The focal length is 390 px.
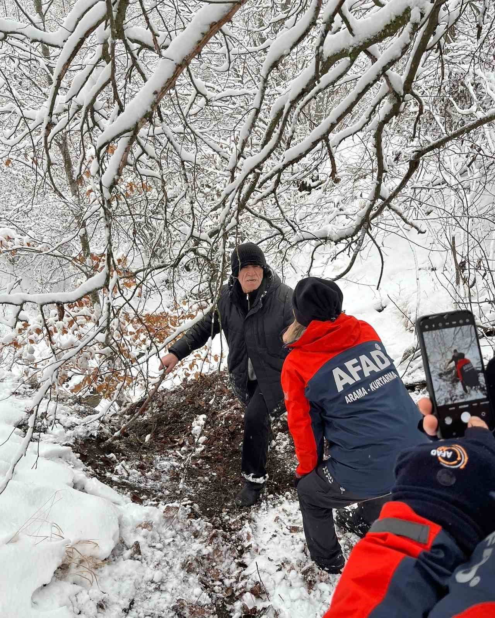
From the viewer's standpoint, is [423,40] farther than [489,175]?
No

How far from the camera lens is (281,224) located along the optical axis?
5059mm

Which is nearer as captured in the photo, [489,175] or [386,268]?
[489,175]

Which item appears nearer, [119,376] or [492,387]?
[492,387]

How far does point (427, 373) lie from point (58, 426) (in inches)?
128

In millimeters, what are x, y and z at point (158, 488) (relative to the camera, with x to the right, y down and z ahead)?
(-690, 1394, 3021)

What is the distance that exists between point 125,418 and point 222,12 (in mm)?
3579

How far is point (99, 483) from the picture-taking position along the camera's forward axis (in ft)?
8.72

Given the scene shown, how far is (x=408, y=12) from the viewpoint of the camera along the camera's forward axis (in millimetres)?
1575

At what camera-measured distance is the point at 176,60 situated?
142cm

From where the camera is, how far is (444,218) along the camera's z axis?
3.39 m

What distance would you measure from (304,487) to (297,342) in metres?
0.86

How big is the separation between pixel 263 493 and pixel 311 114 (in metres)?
3.28

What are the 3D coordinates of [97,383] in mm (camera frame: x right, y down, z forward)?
(-1441, 716, 3734)

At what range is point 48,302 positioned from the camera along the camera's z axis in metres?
1.99

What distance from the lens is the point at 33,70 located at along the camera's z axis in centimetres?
432

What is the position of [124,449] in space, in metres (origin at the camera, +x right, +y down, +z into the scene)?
(-1.09, 1.26, 3.46)

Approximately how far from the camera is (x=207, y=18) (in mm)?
1409

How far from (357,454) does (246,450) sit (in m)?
1.20

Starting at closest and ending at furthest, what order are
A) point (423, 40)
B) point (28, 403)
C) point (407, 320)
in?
point (423, 40)
point (28, 403)
point (407, 320)

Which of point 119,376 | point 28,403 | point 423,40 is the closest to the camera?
point 423,40

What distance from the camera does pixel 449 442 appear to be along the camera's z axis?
0.86 m

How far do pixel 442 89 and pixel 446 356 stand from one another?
4633mm
